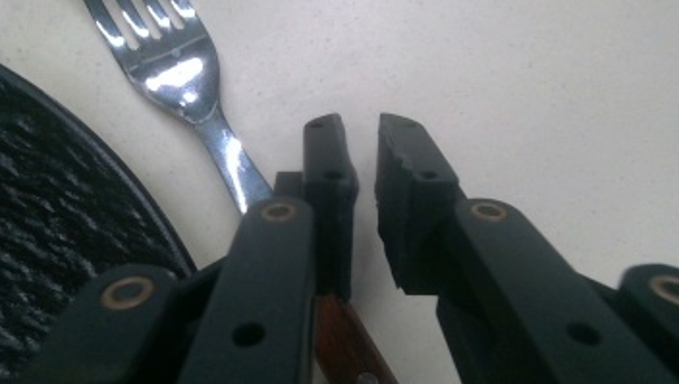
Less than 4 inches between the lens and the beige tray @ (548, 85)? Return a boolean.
False

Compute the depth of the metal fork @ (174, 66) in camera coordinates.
4.4 inches

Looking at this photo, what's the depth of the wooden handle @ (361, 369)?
4.0 inches

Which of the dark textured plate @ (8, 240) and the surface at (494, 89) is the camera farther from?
The surface at (494, 89)

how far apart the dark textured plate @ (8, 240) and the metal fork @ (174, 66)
2.2 inches

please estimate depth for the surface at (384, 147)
3.8 inches

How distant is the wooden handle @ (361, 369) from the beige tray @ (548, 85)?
4.1 inches

